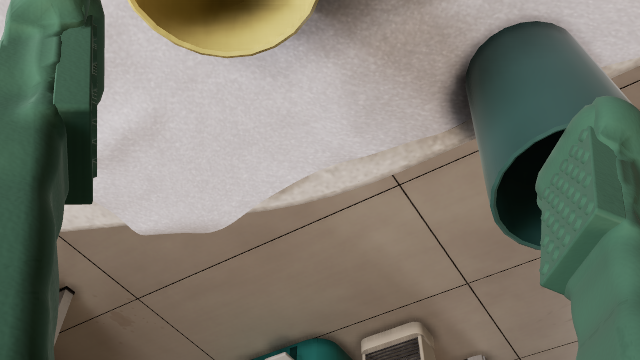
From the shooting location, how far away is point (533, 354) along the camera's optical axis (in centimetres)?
202.1

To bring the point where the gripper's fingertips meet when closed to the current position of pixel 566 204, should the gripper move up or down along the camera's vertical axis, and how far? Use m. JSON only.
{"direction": "down", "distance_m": 0.024}

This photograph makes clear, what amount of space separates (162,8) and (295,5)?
0.049m

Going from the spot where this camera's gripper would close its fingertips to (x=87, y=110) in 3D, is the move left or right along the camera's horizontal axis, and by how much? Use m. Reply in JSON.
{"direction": "left", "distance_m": 0.041}

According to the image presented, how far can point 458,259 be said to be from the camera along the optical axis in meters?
1.723

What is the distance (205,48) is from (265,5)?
36 mm

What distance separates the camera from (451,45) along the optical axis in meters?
0.326

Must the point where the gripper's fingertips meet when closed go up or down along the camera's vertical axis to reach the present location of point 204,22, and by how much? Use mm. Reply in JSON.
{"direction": "up", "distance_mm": 41}

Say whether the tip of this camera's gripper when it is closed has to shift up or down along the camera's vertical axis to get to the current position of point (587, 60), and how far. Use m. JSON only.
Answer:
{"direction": "up", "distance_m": 0.037}

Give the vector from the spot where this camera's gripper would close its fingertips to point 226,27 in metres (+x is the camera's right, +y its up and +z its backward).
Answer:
(-0.041, 0.039, -0.097)

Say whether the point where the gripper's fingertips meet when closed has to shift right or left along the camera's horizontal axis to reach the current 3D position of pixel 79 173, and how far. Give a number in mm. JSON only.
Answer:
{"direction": "left", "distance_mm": 45}

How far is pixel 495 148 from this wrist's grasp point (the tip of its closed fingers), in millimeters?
149

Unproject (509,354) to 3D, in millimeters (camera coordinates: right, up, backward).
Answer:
(636, -586, -2021)

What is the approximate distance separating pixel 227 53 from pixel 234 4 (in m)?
0.036

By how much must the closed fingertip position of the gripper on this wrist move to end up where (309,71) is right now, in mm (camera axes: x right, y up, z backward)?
(-11, 41, -203)

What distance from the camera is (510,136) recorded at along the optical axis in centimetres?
25.6

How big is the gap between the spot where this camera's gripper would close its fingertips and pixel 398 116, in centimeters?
22.6

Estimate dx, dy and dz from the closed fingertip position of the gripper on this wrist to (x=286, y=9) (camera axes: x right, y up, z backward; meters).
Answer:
(-0.017, 0.045, -0.092)

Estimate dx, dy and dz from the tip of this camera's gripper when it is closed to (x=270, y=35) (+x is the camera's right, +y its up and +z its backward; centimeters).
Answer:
(-2.3, 3.3, -8.6)

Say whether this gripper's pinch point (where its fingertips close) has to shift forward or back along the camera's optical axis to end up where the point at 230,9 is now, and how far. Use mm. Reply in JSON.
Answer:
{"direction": "forward", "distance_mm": 108}
